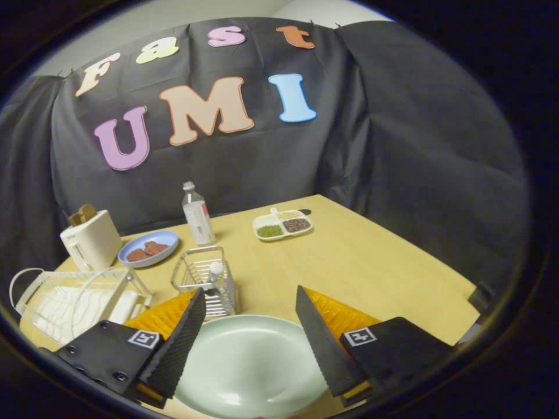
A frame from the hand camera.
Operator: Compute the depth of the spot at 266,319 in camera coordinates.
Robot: 22.1 centimetres
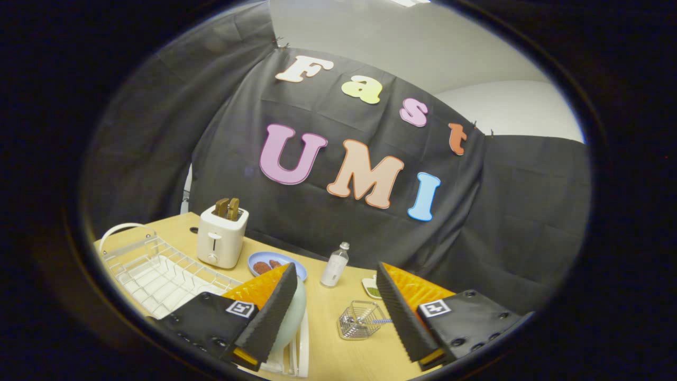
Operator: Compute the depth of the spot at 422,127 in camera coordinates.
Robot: 97.6 centimetres
